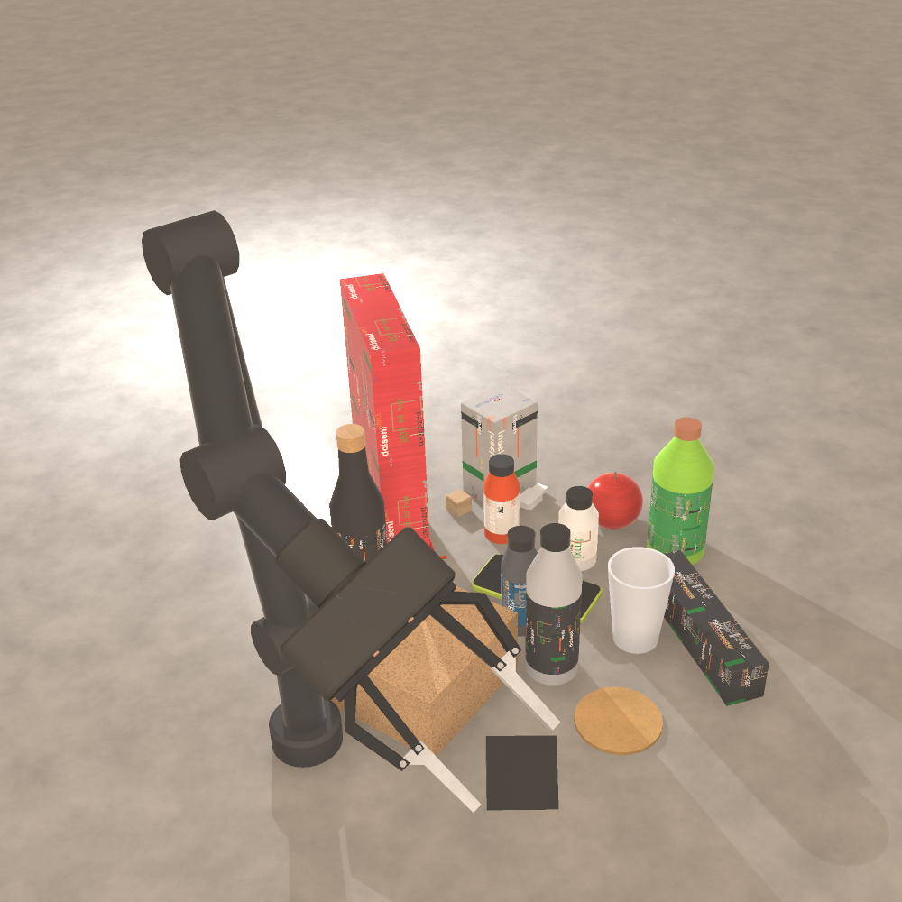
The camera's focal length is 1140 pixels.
In camera coordinates, the bottle near column 553, row 609 has a depth of 3.7 ft.
In camera coordinates, the box near column 713, row 636 has a depth of 3.9 ft.
Of the pair the tile near column 521, row 773 and the plug near column 532, row 496, the one farther out is the plug.
In camera coordinates, the spot at column 170, row 185 has a depth of 8.2 ft.
The spot at column 437, row 455 is at a depth of 5.2 ft.
In camera coordinates, the spot at column 315, row 26 has a depth of 12.1 ft.
